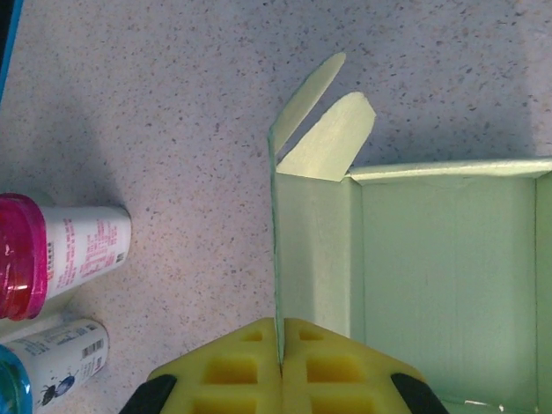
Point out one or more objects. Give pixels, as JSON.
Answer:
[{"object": "side wall", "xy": [282, 234]}]

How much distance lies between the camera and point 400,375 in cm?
6.2

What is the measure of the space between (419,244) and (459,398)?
100 millimetres

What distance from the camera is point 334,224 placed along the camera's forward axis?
8.24 inches

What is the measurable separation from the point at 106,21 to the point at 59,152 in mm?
147

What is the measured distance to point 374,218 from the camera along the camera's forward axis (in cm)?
22.4

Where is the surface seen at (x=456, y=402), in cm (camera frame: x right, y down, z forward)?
(11.3, 12.3, 21.2)

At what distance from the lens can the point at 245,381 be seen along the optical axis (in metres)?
0.072

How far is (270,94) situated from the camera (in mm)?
258

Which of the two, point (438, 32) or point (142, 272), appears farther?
point (142, 272)

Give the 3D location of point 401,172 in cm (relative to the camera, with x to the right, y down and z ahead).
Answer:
(7.3, -2.0, 20.0)

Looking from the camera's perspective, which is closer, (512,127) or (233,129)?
(512,127)

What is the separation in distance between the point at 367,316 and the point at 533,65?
0.176 metres

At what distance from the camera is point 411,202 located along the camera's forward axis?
8.43 inches

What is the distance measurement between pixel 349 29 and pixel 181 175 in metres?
0.177

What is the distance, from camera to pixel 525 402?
0.648ft

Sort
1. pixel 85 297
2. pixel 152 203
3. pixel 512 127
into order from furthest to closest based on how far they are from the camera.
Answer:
pixel 85 297 → pixel 152 203 → pixel 512 127

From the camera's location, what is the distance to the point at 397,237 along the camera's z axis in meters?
0.218
